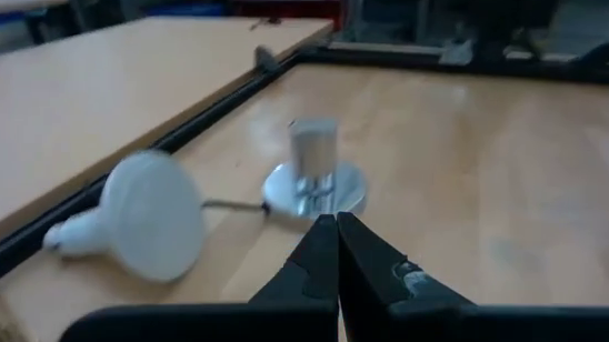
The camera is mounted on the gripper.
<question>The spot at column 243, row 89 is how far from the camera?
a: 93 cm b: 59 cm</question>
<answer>b: 59 cm</answer>
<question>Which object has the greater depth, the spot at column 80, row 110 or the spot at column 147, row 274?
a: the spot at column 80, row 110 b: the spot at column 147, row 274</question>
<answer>a: the spot at column 80, row 110</answer>
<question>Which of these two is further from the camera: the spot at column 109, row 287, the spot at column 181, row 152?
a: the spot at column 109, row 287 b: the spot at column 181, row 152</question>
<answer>b: the spot at column 181, row 152</answer>
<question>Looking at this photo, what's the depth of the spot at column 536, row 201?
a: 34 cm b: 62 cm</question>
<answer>a: 34 cm</answer>
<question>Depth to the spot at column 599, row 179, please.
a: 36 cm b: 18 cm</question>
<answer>a: 36 cm</answer>
